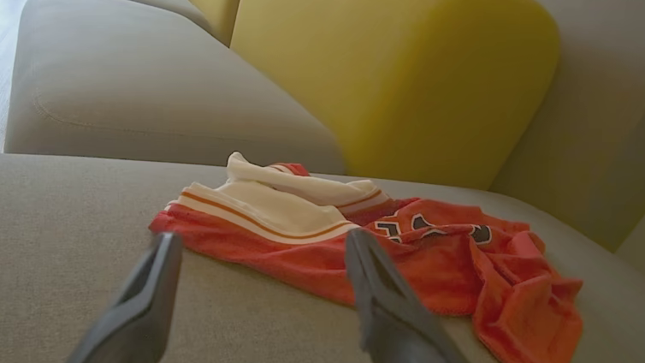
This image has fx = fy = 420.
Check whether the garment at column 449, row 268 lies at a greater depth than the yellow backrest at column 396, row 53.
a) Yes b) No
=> b
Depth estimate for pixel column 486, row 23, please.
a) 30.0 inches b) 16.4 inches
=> a
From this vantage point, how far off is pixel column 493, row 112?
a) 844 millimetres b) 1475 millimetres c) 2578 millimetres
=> a
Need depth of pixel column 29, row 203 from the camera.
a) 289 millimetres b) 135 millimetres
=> a
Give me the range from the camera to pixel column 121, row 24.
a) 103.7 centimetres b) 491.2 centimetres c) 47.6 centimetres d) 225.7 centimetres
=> a
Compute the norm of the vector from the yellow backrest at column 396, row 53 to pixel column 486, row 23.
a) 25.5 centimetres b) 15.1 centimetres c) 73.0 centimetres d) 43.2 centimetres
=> b
